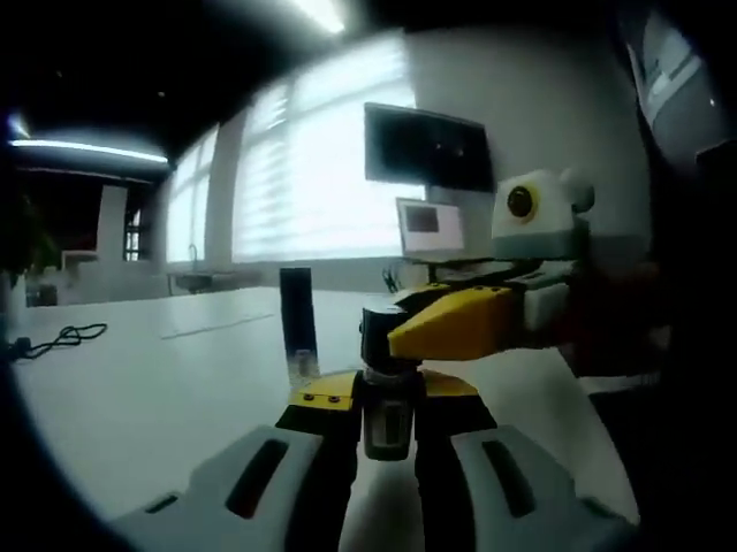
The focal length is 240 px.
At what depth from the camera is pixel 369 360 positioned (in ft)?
0.32

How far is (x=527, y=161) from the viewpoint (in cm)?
99.0

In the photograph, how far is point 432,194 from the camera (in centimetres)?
122.1

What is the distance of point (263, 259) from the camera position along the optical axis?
1820 mm

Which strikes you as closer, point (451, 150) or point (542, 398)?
point (542, 398)

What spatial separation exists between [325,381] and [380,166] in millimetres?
935

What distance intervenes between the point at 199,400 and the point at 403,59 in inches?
77.75

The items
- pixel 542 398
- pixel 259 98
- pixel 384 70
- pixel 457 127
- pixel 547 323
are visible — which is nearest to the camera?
pixel 547 323

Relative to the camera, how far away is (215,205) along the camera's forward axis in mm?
2130

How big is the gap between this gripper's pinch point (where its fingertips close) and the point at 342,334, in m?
0.31

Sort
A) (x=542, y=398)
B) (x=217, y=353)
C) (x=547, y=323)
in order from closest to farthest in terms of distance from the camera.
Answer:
(x=547, y=323)
(x=542, y=398)
(x=217, y=353)

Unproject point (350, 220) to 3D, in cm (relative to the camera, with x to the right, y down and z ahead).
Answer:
(-16.4, -29.1, 147.5)

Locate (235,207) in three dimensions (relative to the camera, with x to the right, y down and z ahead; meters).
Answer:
(-1.330, -0.564, 1.972)

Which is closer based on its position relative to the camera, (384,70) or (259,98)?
(384,70)

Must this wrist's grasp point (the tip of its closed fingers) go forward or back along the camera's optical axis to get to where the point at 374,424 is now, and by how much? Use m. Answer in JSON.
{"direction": "back", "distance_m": 0.031}

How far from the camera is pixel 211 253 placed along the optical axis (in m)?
2.18

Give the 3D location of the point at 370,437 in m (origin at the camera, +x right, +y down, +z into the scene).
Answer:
(-0.003, 0.080, 0.095)

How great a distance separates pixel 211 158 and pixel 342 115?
1.88 metres

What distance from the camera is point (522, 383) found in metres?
0.20

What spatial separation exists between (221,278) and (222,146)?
4.891 feet

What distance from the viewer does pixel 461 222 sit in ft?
3.80

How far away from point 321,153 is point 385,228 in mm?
737

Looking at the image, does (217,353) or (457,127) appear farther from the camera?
(457,127)

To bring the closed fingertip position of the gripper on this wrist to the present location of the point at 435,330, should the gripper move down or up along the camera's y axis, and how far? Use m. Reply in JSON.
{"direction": "up", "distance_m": 0.028}

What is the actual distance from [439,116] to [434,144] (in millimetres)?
162

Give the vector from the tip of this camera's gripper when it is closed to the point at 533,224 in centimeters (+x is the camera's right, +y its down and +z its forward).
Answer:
(10.8, -7.9, 1.5)

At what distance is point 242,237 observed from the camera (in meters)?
1.93
